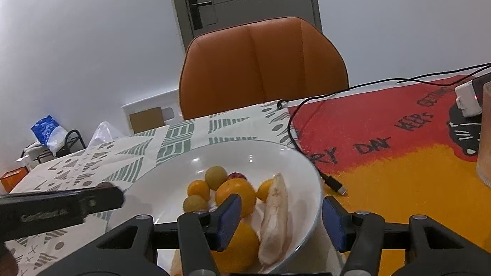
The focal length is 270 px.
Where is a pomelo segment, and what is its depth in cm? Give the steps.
Pixel: (275, 218)
Opposite edges: (262, 218), (288, 222)
Span in the image = √((288 − 262)² + (222 − 218)²) = 26 px
True span ≈ 1.9 cm
Distance from the camera = focal length × true span ÷ span in the image = 270 × 1.9 ÷ 26 = 19.7 cm
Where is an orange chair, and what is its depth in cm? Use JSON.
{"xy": [262, 63], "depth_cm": 76.5}
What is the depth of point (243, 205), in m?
0.225
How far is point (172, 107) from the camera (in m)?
1.652
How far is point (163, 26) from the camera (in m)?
1.447
